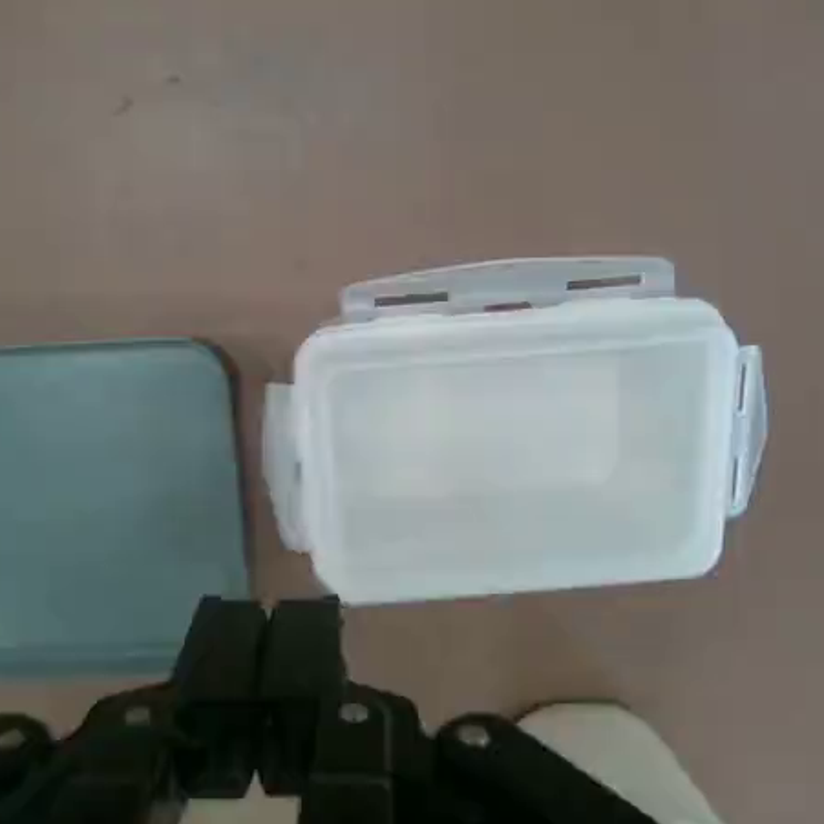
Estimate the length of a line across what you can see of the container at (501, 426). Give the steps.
Physical size: about 27.0 cm
Edges: (265, 444), (764, 408)
Size in pixels = sqrt((764 - 265)^2 + (444 - 408)^2) = 500 px
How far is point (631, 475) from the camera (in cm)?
46.6
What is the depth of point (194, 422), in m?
0.483
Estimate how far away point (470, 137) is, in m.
0.441
